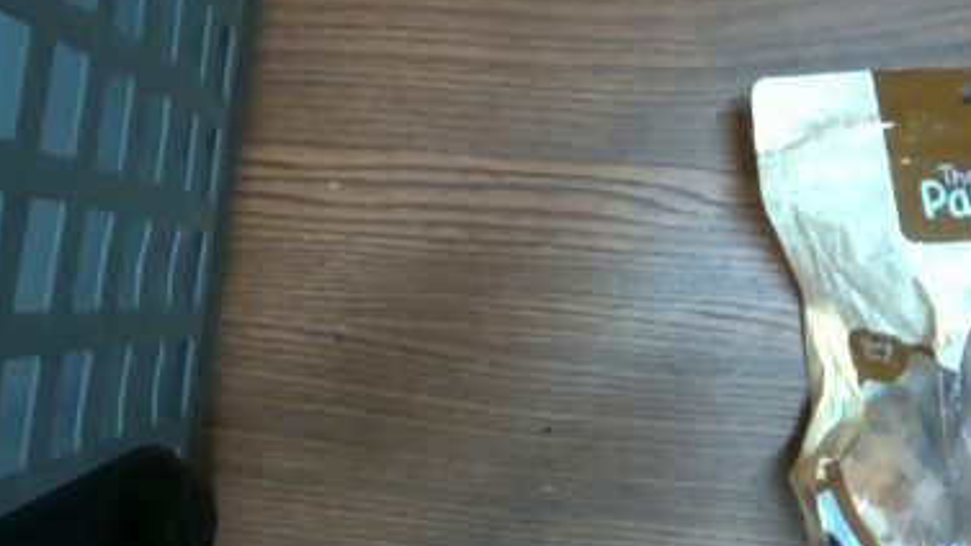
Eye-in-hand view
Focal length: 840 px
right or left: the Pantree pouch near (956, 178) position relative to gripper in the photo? Right
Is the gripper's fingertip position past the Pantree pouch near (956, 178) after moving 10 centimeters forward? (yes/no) No
